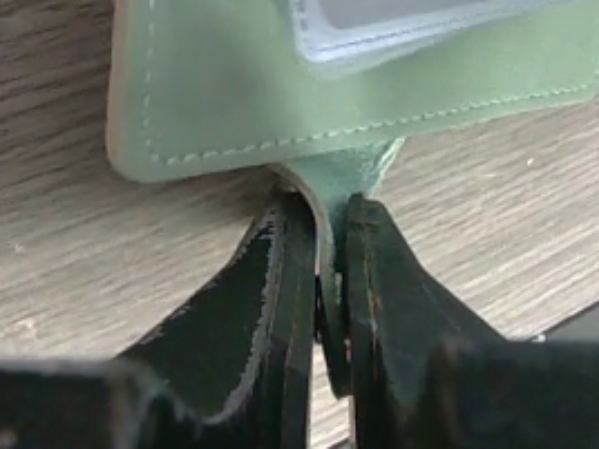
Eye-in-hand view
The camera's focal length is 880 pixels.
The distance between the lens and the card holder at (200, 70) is 12 cm.
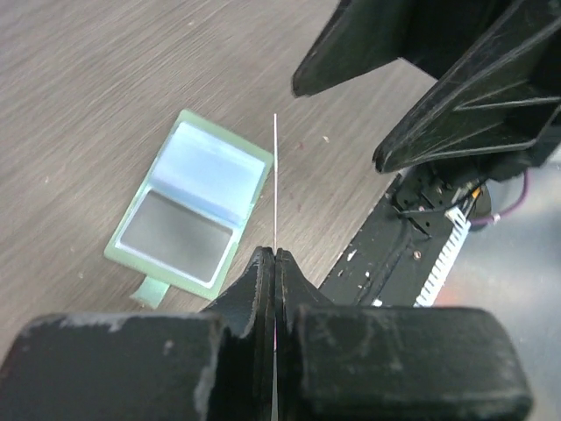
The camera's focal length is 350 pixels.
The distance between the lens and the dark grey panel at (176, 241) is 31 cm.
